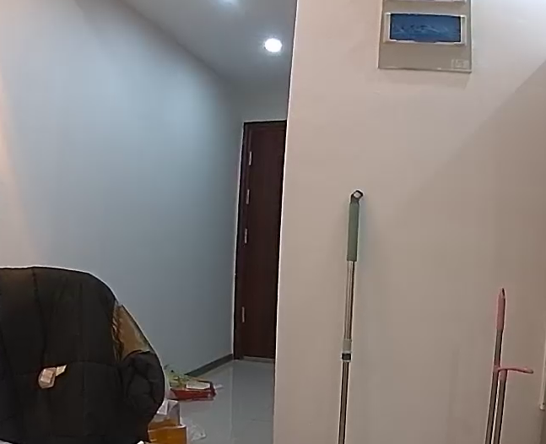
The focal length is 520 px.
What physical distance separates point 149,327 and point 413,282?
7.149 feet

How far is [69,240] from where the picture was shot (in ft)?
8.552

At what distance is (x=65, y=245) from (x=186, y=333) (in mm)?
1533

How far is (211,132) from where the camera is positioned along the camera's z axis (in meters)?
4.289

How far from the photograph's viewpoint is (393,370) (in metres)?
1.661

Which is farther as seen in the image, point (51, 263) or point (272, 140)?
point (272, 140)

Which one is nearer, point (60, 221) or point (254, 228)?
point (60, 221)

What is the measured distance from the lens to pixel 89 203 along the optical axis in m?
2.773

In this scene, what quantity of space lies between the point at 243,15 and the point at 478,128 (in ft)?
6.691

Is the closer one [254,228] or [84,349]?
[84,349]

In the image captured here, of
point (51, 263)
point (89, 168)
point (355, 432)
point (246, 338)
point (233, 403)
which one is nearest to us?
point (355, 432)

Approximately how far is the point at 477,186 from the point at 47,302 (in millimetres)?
1441

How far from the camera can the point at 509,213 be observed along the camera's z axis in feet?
5.247

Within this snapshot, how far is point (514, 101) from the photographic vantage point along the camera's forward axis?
162.9 cm

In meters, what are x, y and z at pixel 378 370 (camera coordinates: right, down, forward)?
(0.356, 0.497, 1.678)

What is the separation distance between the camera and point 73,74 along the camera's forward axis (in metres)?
2.592

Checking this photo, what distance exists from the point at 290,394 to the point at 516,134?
1210 millimetres

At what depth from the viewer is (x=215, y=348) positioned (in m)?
4.358

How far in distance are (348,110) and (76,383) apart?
1.281 m

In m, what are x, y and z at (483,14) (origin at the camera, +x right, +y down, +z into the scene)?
(0.725, -0.798, 1.689)

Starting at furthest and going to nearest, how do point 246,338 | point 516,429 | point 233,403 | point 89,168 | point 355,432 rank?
1. point 246,338
2. point 233,403
3. point 89,168
4. point 355,432
5. point 516,429

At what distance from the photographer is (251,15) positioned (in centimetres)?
319.7

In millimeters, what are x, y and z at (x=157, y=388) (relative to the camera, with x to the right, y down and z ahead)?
(-369, 502, 1529)
